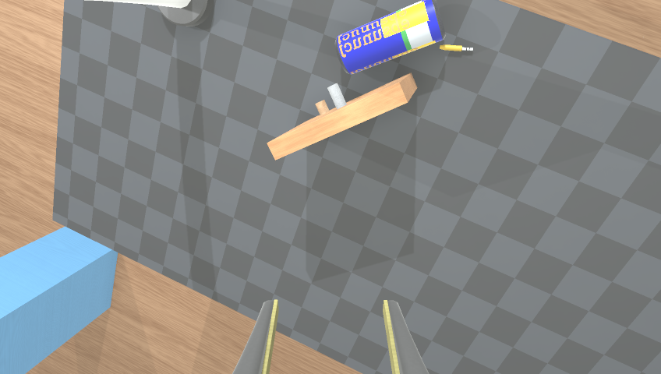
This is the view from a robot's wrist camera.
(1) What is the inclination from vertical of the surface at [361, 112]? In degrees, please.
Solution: 90
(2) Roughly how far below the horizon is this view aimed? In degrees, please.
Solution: 65
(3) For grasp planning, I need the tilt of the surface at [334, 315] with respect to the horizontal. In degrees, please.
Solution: 0
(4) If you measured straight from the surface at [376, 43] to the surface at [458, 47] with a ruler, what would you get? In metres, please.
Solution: 0.110
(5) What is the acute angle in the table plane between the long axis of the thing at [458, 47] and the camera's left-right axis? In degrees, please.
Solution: 4
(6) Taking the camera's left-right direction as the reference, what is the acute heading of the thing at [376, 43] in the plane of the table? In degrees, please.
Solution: 21
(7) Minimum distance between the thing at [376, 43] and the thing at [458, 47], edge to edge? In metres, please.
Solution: 0.012
